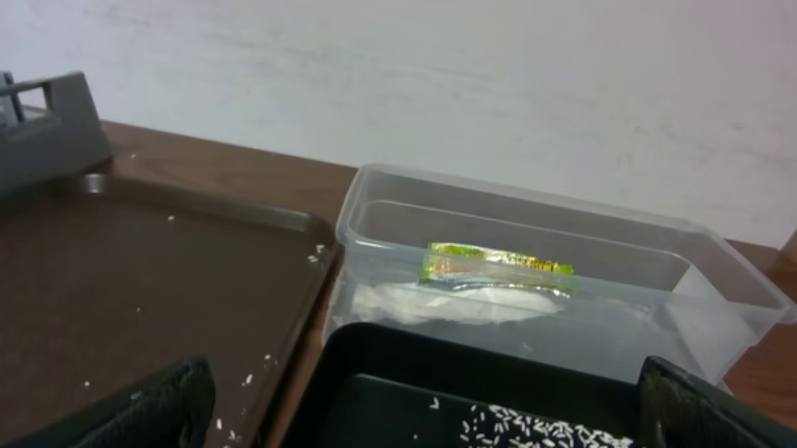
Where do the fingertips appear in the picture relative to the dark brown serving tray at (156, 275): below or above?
below
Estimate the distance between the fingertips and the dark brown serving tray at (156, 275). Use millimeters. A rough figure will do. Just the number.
334
